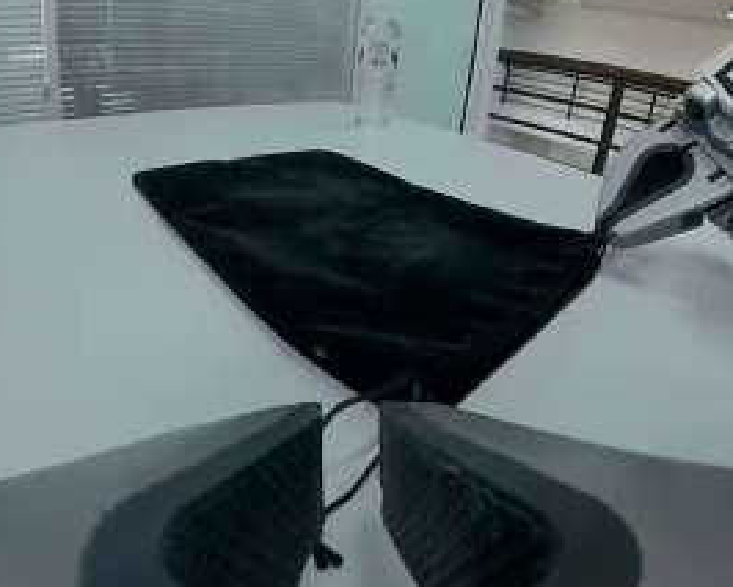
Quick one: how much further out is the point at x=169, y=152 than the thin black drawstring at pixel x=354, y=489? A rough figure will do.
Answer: approximately 12 inches
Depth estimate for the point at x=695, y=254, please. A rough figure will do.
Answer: approximately 14 inches
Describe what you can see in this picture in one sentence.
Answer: A black drawstring bag lies on a white table between two robot grippers, with a clear plastic bottle standing behind it and a railing visible in the background.
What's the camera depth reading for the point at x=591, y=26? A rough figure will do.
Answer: approximately 158 inches
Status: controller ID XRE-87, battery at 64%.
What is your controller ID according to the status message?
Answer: XRE-87
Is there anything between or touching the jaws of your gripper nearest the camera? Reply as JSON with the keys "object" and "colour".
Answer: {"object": "cord", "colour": "black"}
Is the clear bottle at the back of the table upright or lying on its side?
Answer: The clear bottle is standing upright.
